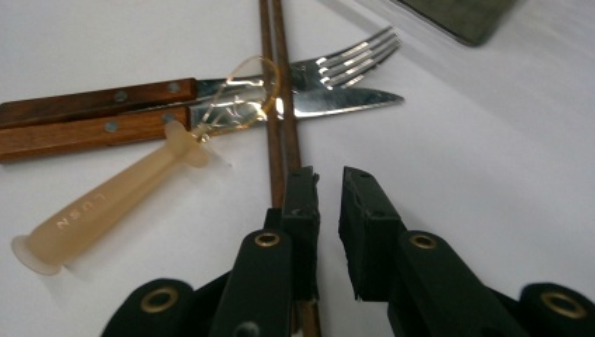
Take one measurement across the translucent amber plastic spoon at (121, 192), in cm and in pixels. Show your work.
Real size ≈ 13.8 cm
Edge pixels: (27, 265), (277, 72)
Size in pixels = sqrt((277 - 27)^2 + (265 - 72)^2) = 316 px
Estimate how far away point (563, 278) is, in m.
0.127
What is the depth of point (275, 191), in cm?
14.1
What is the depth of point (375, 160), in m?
0.148
